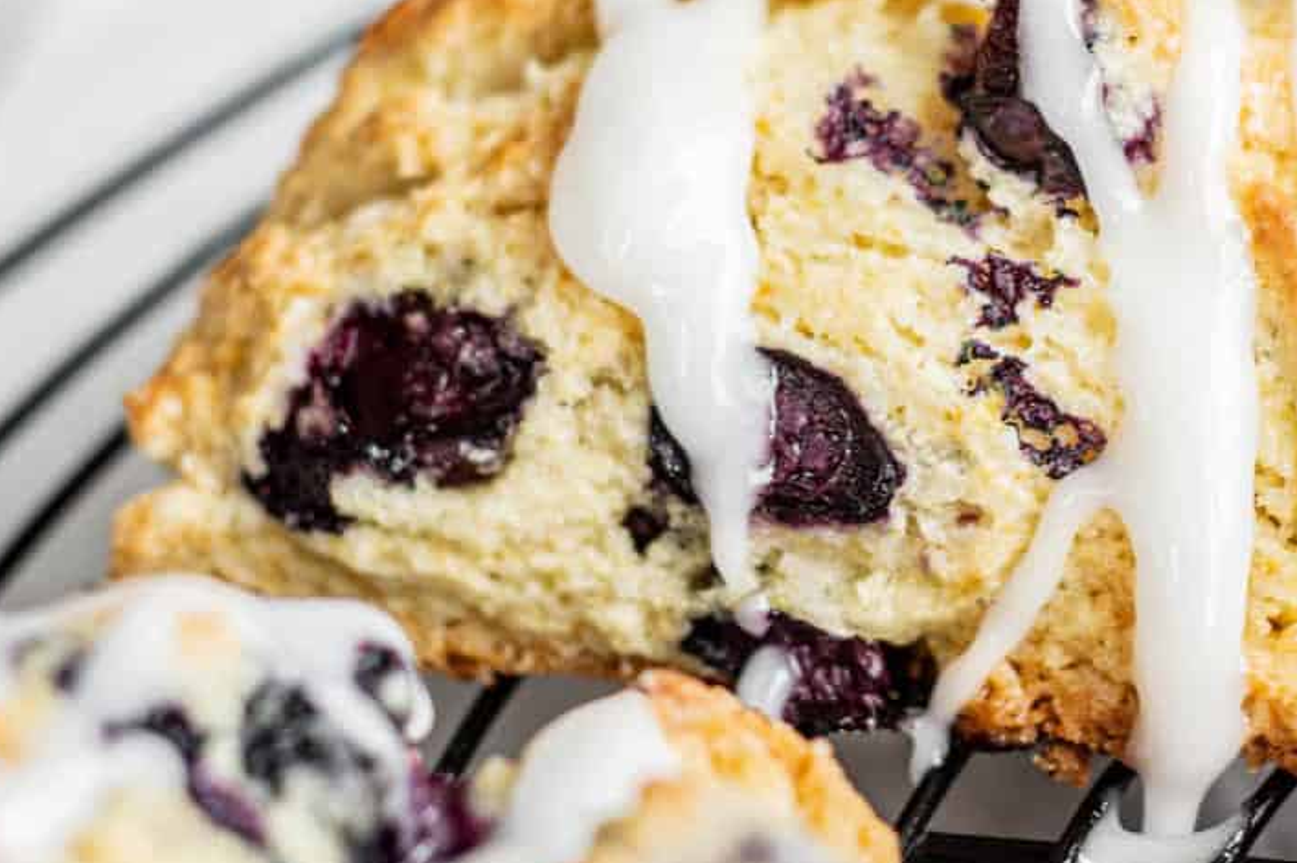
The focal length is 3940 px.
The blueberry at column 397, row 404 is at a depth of 18.8 centimetres.
